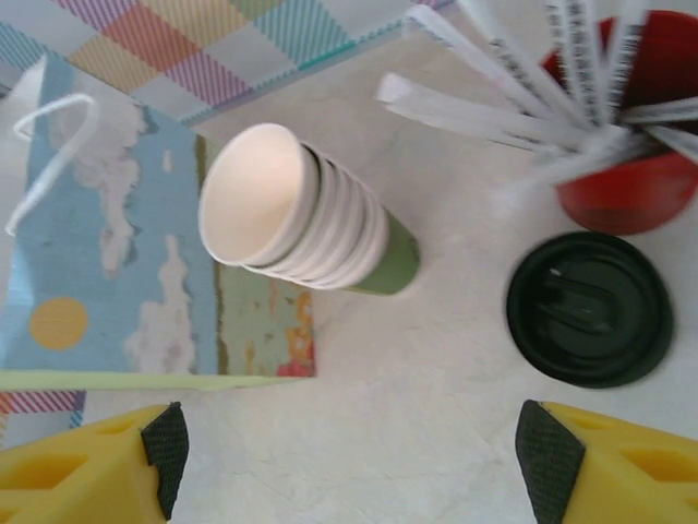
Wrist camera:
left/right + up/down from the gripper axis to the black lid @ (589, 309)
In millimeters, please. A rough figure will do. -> right 148, down 67
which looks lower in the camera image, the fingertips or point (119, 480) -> point (119, 480)
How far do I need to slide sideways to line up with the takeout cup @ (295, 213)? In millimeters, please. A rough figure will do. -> left 29
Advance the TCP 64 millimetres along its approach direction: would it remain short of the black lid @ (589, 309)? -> yes
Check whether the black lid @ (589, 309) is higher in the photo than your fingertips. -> yes
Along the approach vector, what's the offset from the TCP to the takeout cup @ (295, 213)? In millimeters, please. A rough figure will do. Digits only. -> 153
